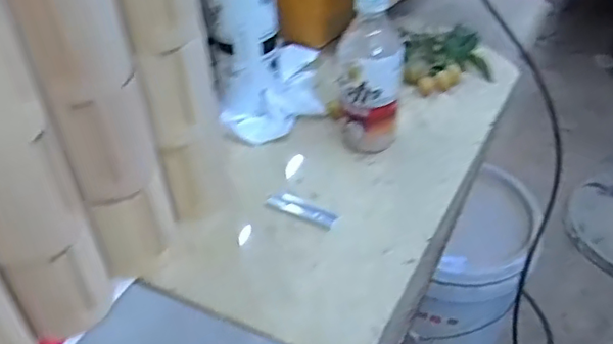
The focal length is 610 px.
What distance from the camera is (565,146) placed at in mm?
1778

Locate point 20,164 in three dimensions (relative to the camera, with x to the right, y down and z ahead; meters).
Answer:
(-0.190, -0.004, 0.428)

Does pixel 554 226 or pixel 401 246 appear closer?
pixel 401 246

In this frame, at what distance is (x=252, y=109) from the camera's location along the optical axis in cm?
75.4

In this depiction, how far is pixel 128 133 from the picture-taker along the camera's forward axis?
0.506m

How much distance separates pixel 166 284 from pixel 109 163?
0.463ft

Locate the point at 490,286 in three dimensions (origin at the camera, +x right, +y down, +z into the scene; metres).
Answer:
(0.308, 0.191, 0.990)

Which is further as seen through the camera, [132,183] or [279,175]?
[279,175]

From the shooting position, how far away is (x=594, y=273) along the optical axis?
1.391 metres

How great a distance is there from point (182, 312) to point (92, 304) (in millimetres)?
75

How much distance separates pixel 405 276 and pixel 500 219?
60.4cm

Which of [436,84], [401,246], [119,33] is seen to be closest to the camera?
[119,33]

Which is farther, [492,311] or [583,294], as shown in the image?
[583,294]

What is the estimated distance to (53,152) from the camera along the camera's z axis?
47.1cm

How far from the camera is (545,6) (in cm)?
97.6

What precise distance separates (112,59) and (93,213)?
0.448ft

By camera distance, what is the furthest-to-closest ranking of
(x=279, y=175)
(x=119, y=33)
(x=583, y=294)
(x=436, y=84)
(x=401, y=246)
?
1. (x=583, y=294)
2. (x=436, y=84)
3. (x=279, y=175)
4. (x=401, y=246)
5. (x=119, y=33)

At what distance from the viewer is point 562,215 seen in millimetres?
1527

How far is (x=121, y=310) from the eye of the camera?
55.4 centimetres

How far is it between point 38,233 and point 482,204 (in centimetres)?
84.9

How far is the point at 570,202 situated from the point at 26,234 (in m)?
1.418

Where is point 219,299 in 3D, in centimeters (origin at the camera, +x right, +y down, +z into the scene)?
(-7.9, 11.8, 56.8)

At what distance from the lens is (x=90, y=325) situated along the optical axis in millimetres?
542
